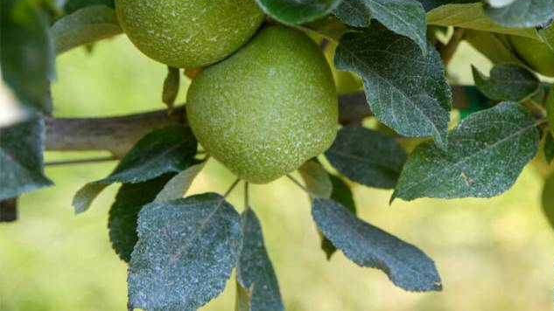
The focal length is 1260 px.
* **the shaded leaf at column 473, row 156_width (cm):** 3.6
* **the shaded leaf at column 473, row 156 depth (from camera) (cm):** 57.2
* **longest side of the shaded leaf at column 473, row 156 (cm):** 7.0
